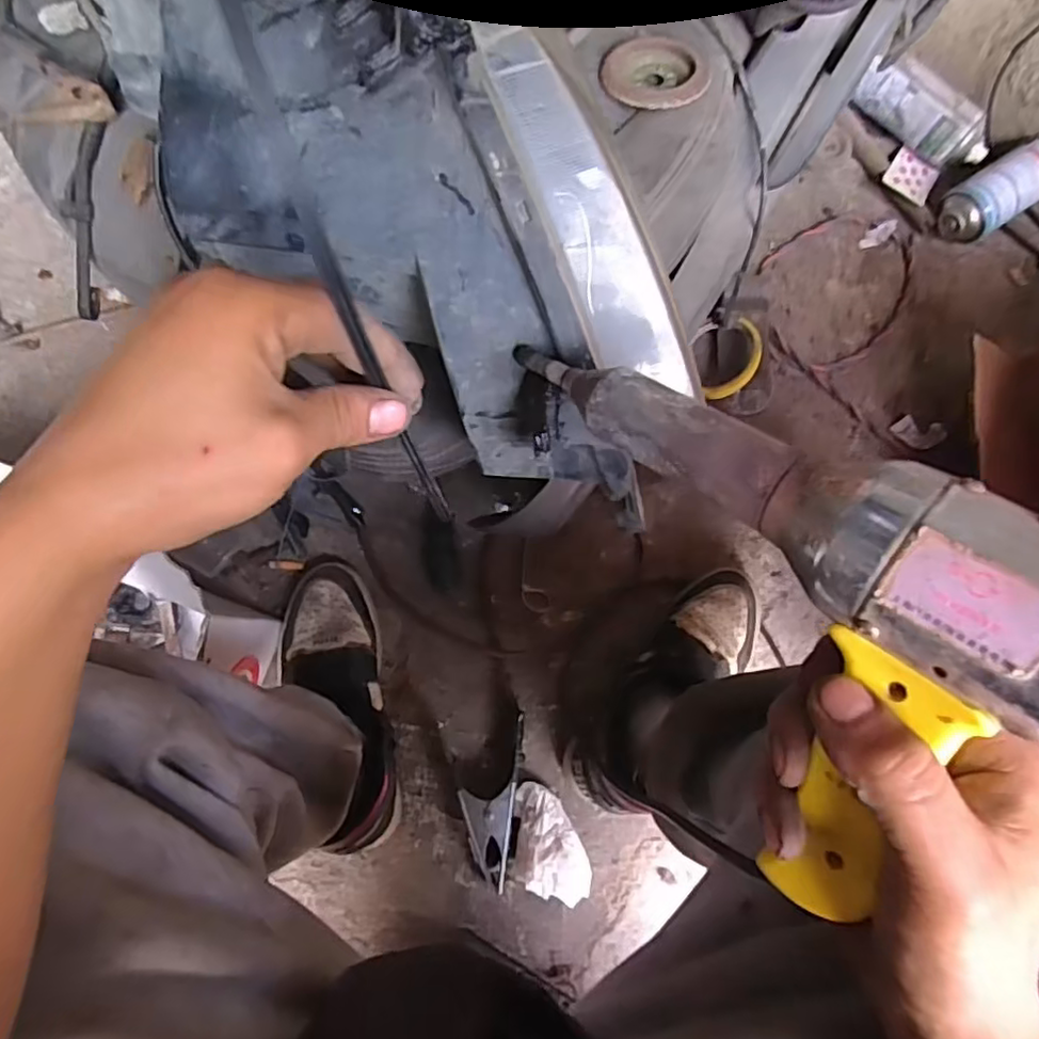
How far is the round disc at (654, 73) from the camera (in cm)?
50.0
